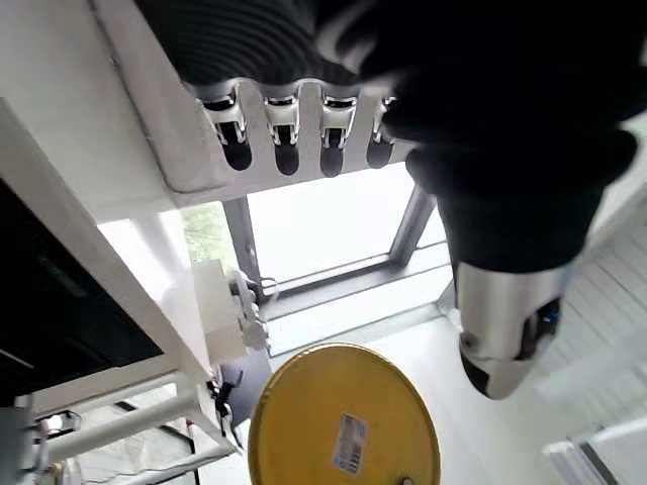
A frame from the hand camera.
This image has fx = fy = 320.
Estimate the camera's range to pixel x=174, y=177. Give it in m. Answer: 0.848 m
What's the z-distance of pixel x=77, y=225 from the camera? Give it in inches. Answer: 11.1 in
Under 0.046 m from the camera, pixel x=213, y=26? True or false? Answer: false
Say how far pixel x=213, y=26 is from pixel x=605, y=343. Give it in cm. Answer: 252.7 cm
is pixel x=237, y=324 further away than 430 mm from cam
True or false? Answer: true
